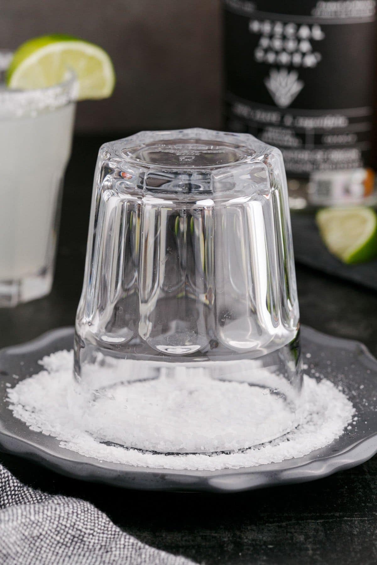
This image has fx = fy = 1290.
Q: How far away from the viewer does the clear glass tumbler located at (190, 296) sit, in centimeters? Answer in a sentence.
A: Measured from the camera, the clear glass tumbler located at (190, 296) is 48.5 cm away.
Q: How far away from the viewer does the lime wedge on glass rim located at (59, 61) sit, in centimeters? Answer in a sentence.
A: From the lens, the lime wedge on glass rim located at (59, 61) is about 63.9 cm away.
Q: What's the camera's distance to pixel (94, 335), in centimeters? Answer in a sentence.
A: The distance from the camera to pixel (94, 335) is 49.1 cm.
